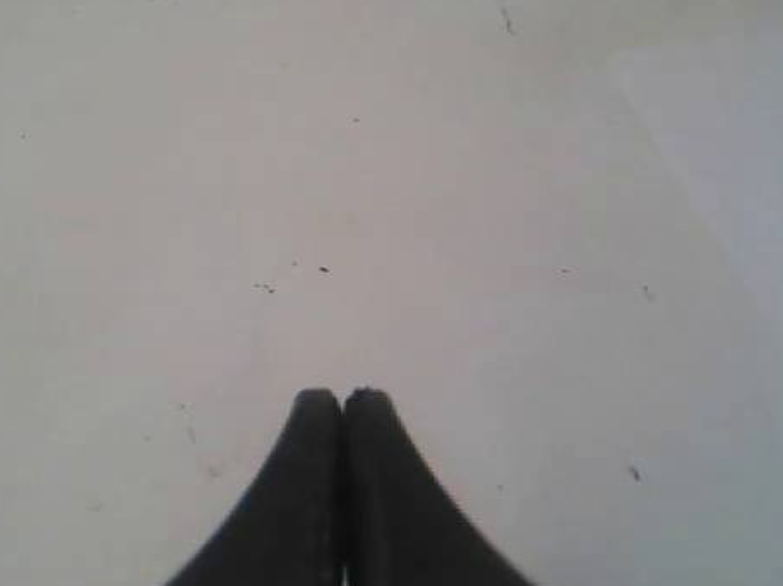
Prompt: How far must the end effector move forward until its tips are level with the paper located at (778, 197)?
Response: 8.4 inches

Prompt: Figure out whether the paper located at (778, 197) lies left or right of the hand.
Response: right

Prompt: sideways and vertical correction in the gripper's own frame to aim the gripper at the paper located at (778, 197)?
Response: right by 6.8 inches, then down by 1.3 inches

